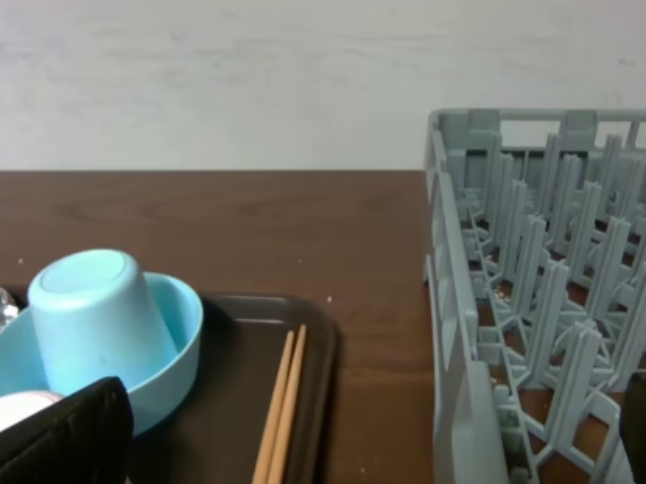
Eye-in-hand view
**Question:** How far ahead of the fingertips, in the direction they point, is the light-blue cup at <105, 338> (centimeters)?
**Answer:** 14.6 centimetres

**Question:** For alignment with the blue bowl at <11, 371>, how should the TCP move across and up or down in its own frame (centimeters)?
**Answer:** left: 20.0 centimetres and down: 11.6 centimetres

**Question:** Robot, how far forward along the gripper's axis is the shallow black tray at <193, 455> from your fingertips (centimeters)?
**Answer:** 12.9 centimetres

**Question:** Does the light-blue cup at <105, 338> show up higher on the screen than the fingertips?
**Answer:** yes

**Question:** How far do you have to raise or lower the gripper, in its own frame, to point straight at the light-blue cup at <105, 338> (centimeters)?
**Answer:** down: 9.0 centimetres

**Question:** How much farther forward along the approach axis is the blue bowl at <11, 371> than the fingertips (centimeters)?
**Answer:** 15.2 centimetres

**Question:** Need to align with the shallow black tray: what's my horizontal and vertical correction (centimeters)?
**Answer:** left: 9.5 centimetres and down: 15.5 centimetres

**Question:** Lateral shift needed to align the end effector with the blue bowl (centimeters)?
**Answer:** left: 20.0 centimetres

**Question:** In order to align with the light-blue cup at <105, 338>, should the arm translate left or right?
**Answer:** left

